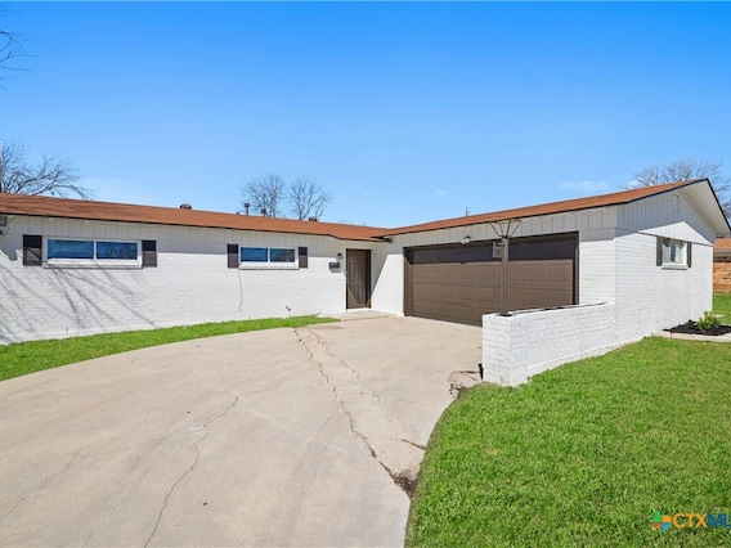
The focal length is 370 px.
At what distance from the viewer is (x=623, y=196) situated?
8337 millimetres

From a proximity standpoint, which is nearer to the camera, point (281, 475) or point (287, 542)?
point (287, 542)

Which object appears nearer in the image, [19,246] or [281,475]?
[281,475]

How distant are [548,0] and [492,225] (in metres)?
4.68

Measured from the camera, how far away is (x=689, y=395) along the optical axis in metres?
4.79

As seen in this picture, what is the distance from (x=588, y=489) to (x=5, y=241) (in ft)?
37.2

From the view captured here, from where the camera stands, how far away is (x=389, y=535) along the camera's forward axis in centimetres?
236

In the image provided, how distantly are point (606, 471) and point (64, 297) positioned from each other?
1088 cm

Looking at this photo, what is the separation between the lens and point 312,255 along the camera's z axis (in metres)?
12.8

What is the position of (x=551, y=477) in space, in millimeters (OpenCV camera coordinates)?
(1417, 1565, 2910)

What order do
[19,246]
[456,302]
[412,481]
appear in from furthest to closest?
1. [456,302]
2. [19,246]
3. [412,481]

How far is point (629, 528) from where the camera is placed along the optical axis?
238 cm

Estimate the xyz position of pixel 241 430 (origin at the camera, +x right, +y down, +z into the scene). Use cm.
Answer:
(-132, 165, 383)

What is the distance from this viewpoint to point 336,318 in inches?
478

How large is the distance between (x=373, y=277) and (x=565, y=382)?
9.58 m

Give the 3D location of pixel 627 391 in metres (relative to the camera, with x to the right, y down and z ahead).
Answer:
(3.33, 1.51, 4.90)

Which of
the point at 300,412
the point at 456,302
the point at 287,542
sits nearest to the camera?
the point at 287,542

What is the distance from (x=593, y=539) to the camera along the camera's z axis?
89.7 inches

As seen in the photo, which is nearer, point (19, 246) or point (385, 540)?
point (385, 540)

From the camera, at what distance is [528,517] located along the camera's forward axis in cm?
246

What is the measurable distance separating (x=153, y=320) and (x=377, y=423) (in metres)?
8.36

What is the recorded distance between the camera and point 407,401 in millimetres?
4771

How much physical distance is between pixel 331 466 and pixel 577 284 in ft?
23.0
